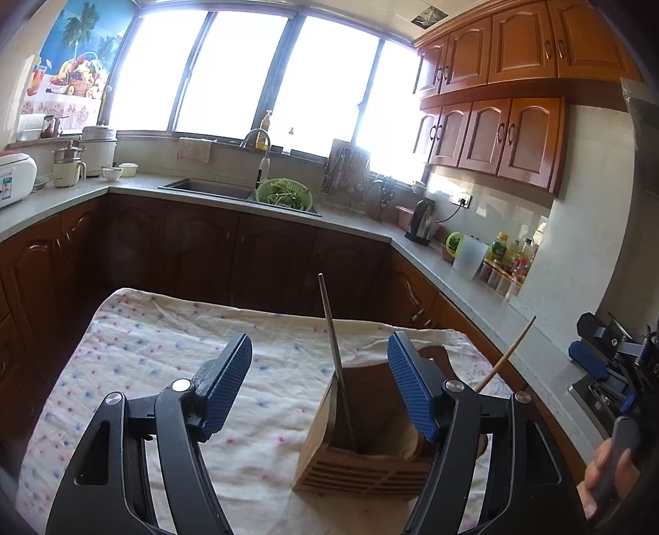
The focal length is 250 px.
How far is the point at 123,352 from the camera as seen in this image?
27.5 centimetres

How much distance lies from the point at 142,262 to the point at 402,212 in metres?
1.53

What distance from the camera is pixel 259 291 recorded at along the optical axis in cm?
122.7

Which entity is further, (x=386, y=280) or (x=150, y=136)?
(x=150, y=136)

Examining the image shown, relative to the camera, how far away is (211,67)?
4.202ft

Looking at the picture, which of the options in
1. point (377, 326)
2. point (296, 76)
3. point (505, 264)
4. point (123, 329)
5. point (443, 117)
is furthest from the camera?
point (296, 76)

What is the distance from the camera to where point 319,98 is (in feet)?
4.95

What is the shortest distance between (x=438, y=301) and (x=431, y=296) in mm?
43

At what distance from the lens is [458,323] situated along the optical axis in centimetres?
68.0

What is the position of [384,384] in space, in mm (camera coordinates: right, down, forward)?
(57, 97, 194)

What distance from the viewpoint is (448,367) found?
184 mm

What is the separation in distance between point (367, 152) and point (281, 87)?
0.78 meters

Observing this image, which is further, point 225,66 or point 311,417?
point 225,66

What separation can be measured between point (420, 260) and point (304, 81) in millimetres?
1472

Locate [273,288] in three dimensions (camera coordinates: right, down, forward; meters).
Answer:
(-0.214, 0.090, 1.233)

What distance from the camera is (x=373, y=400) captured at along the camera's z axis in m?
0.20

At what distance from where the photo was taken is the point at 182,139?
1.30m
